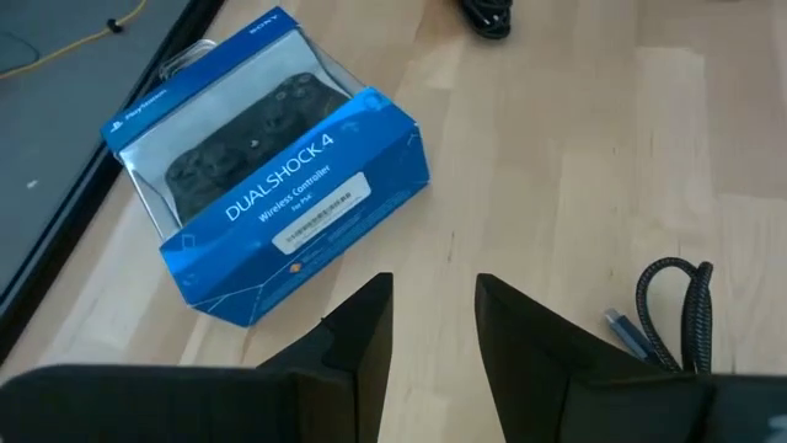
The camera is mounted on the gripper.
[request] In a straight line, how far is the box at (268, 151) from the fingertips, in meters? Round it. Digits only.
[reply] 0.21
